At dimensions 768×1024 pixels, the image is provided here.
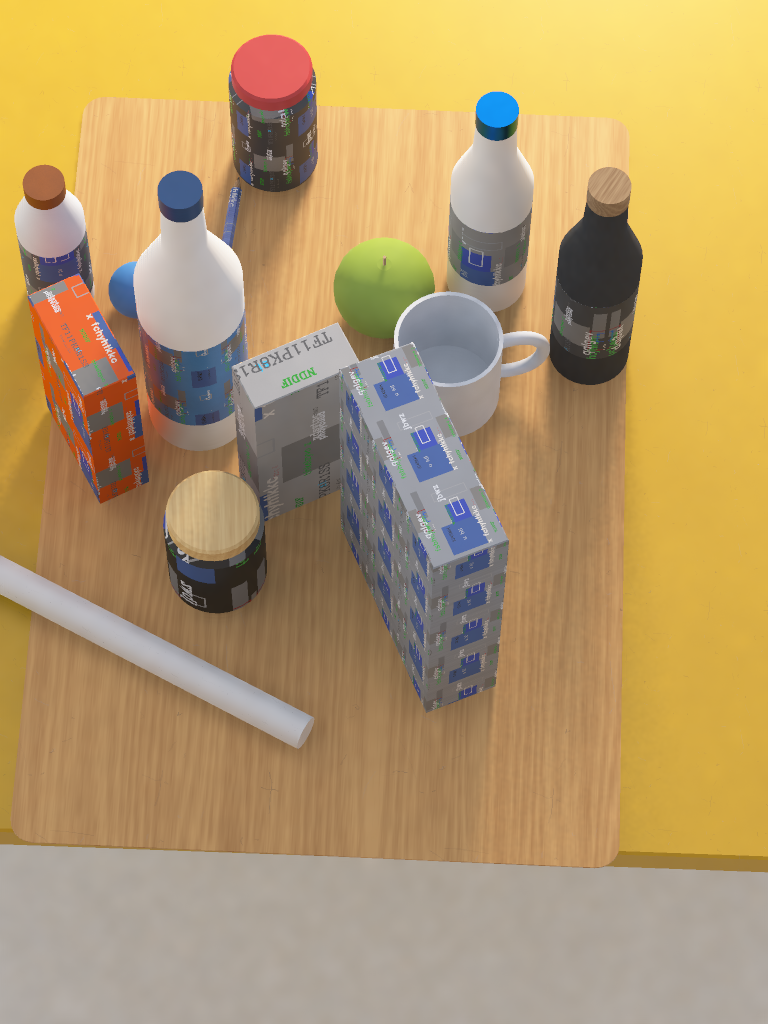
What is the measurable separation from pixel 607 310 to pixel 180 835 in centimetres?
48.1

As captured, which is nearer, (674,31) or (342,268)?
(342,268)

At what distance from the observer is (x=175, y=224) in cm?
217.6

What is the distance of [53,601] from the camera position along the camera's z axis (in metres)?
2.333

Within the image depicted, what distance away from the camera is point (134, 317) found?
2.448 m

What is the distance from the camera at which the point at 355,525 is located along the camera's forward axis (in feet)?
7.637

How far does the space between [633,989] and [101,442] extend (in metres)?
1.123

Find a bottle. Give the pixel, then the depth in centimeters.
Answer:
[51, 231], 235.9 centimeters

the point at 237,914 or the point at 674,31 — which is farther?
the point at 237,914

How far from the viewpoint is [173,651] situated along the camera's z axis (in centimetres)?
231.7

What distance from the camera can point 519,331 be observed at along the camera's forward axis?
7.825ft

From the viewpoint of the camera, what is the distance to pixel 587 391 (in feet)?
8.006

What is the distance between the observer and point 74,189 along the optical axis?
2518mm

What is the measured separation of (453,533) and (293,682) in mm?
262

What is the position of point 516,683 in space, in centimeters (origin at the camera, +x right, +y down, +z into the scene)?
(9.4, 12.2, 233.5)

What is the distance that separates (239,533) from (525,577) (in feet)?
0.745

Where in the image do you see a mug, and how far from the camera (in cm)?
(465,353), 244.9 cm

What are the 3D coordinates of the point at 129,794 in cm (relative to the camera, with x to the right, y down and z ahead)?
(-17.8, 19.8, 229.5)

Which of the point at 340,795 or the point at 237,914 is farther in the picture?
the point at 237,914
